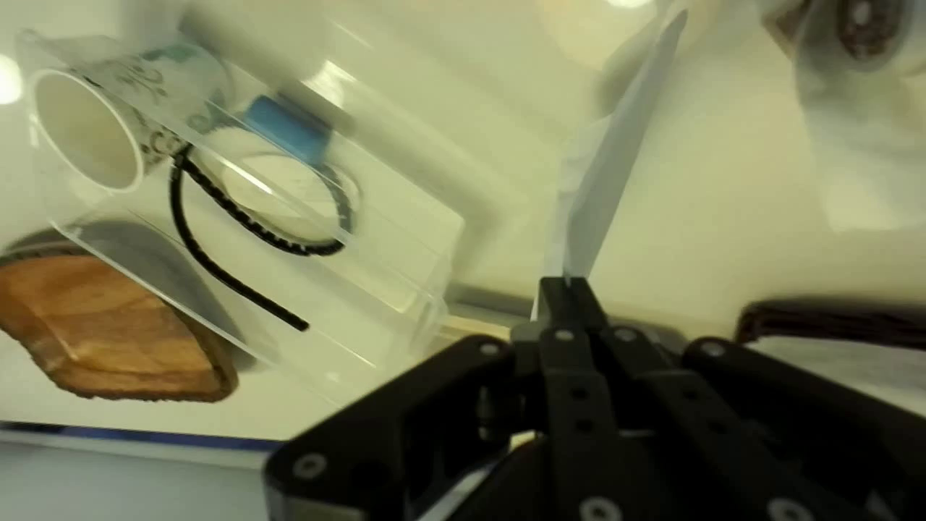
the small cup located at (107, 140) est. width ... 8.8 cm
